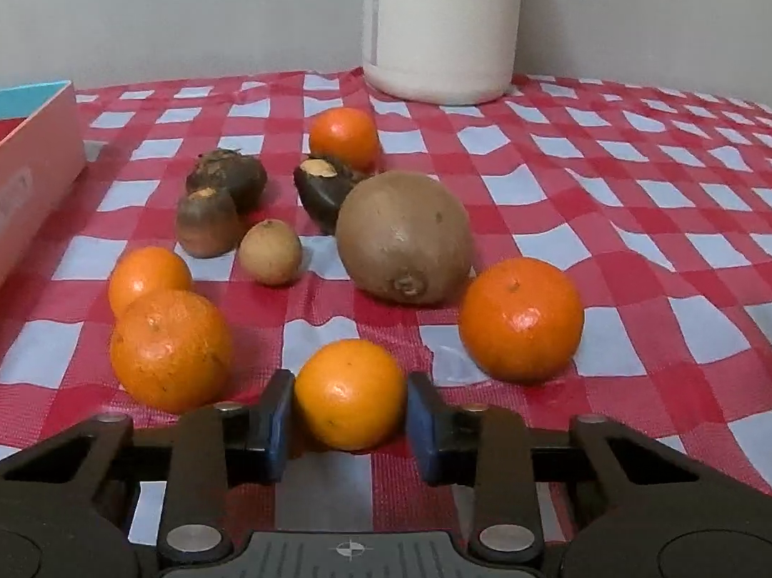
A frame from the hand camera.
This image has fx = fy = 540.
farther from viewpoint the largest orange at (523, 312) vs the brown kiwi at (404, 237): the brown kiwi
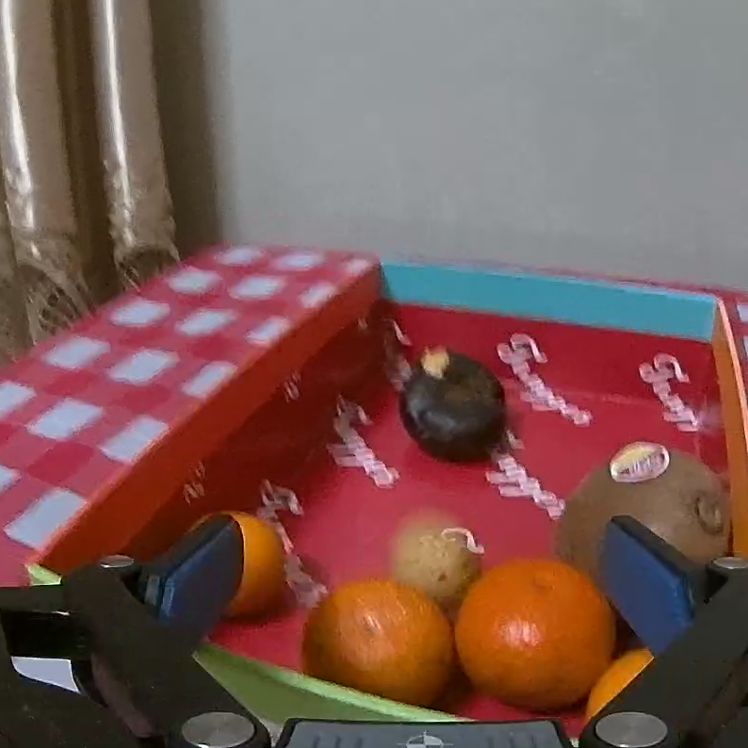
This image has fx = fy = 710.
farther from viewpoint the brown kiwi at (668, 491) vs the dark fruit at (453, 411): the dark fruit
